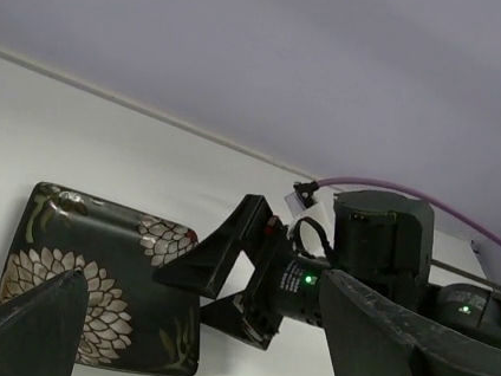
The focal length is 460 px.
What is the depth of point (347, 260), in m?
0.33
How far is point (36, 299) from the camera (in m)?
0.11
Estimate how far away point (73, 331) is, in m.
0.14
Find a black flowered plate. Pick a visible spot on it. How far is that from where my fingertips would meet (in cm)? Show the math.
Where the fingertips would meet: at (201, 278), depth ≈ 14.9 cm
Black flowered plate: at (141, 322), depth ≈ 44.2 cm
Ahead = object depth − fingertip depth = 44.2 − 14.9 = 29.3 cm
Right of the fingertips ≈ -6.9 cm
Down from the fingertips ≈ 7.4 cm
Straight-line distance = √(ahead² + right² + down²) = √(29.3² + (-6.9)² + 7.4²) = 31.0 cm
